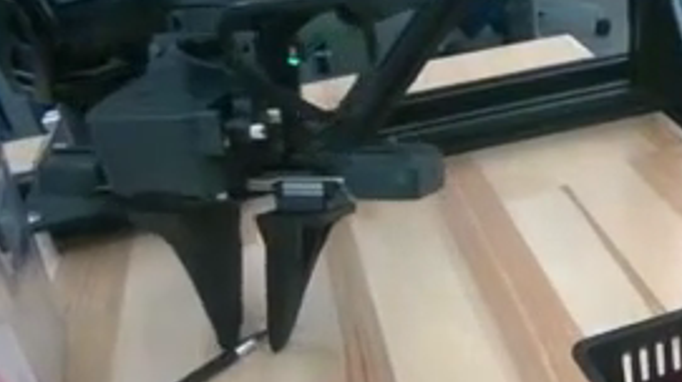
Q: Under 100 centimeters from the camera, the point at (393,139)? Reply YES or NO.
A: YES
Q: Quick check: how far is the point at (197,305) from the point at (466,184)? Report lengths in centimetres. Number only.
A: 18.1
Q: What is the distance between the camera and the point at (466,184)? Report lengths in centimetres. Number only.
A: 52.0
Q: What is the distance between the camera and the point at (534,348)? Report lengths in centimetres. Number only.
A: 36.6
